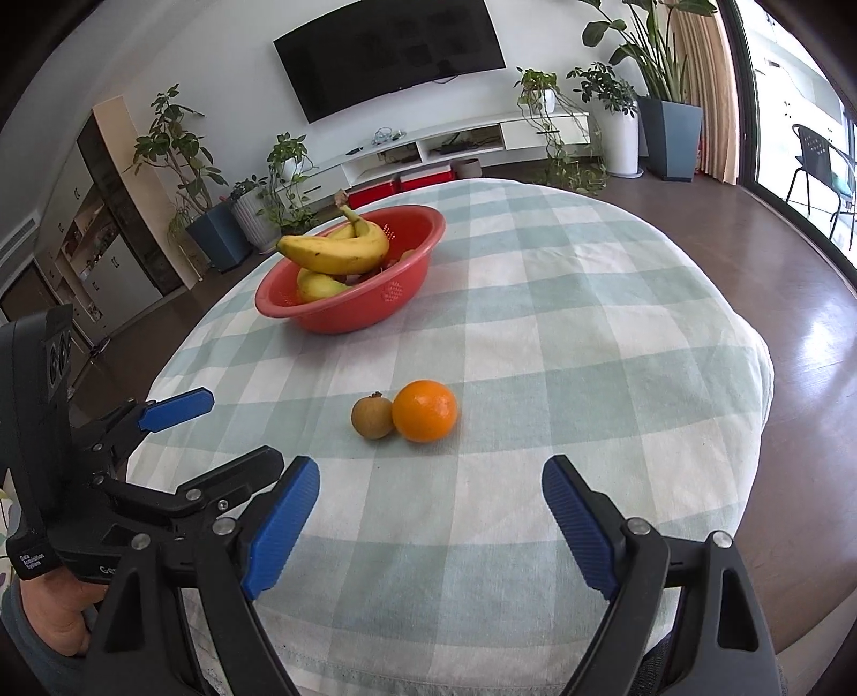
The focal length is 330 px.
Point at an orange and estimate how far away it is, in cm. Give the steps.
Pixel: (423, 407)
Endpoints: (392, 411), (457, 411)
Size in pixels = 457 - 392 = 65 px
Physical size ~ 3.7 cm
Depth = focal length * physical size / size in pixels = 330 * 3.7 / 65 = 18.8 cm
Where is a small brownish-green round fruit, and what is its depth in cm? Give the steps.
Pixel: (373, 411)
Endpoints: (370, 396), (373, 439)
Size in pixels = sqrt((373 - 370)**2 + (439 - 396)**2) = 43 px
Physical size ~ 2.7 cm
Depth = focal length * physical size / size in pixels = 330 * 2.7 / 43 = 20.7 cm
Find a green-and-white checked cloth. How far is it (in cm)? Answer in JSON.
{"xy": [576, 334], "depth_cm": 21.4}
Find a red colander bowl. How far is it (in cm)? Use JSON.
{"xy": [415, 228], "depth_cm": 31.9}
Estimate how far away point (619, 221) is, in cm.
30.7
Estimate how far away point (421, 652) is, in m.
0.11
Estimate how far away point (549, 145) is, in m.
1.45
